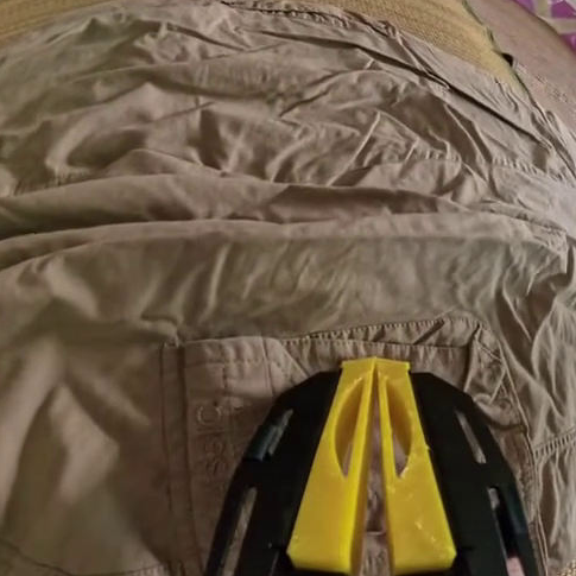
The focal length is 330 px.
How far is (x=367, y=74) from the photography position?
35.2 centimetres

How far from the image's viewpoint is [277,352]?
210 mm

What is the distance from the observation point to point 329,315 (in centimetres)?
22.5

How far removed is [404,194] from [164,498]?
292 mm

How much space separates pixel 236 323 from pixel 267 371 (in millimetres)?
35

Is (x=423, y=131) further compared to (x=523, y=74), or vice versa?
(x=523, y=74)

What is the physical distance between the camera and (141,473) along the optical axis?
16.8 centimetres

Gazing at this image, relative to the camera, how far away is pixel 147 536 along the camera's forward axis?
153 millimetres

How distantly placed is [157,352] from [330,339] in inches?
4.33

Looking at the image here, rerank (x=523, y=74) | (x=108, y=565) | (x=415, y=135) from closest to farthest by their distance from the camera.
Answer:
(x=108, y=565) → (x=415, y=135) → (x=523, y=74)

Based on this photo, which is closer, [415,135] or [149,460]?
[149,460]

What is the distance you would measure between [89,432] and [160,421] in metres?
0.045

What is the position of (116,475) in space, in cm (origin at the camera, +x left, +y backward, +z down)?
(10.5, -16.5, 9.8)

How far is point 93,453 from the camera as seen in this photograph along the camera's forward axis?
0.549ft

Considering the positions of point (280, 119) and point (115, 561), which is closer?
point (115, 561)

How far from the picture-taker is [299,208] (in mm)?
256

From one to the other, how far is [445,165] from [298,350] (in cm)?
25.4

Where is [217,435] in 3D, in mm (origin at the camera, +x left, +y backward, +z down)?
(43, -182, 81)

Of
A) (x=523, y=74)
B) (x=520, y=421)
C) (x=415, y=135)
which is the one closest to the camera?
(x=520, y=421)

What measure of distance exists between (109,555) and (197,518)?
62mm

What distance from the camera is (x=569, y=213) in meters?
0.374

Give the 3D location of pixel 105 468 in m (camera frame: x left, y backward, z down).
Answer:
(0.112, -0.166, 0.094)

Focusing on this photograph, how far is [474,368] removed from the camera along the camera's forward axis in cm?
23.1
